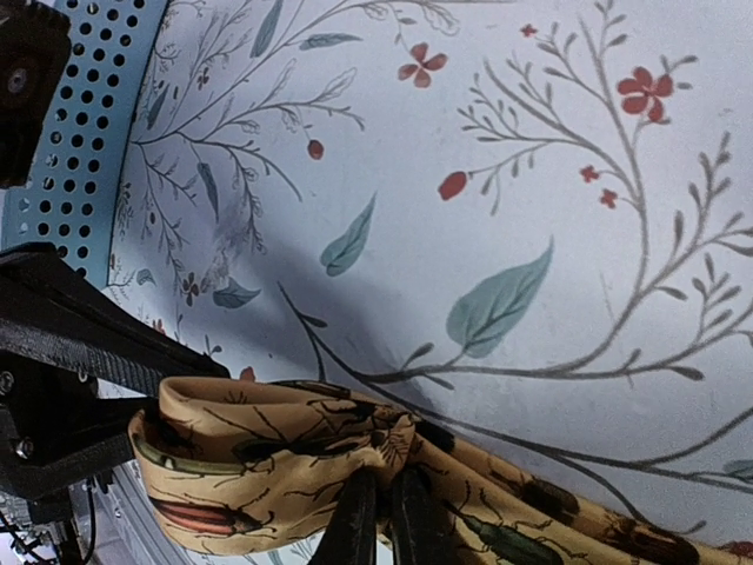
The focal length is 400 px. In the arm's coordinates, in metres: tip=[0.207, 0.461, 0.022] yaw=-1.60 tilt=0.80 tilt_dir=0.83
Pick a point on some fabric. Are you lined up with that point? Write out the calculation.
Fabric: at (247, 462)
Going straight down, the gripper lands at: (383, 485)
Gap right in the picture ≈ -0.009 m
Gap up in the picture ≈ 0.015 m
Picture right, in the arm's axes = (cos(yaw), sin(yaw)) = (cos(-1.60), sin(-1.60)) = (-0.029, -1.000)
Picture up, in the arm's axes = (-sin(yaw), cos(yaw)) = (1.000, -0.029)
Move = gap right × picture right + gap up × picture up = -0.009 × (-0.029, -1.000) + 0.015 × (1.000, -0.029) = (0.015, 0.009) m
New position = tip + move = (0.207, 0.461) + (0.015, 0.009) = (0.222, 0.470) m
Length of the move = √(0.015² + 0.009²) = 0.017 m
Lined up (within 0.02 m)? 0.017 < 0.02, so yes
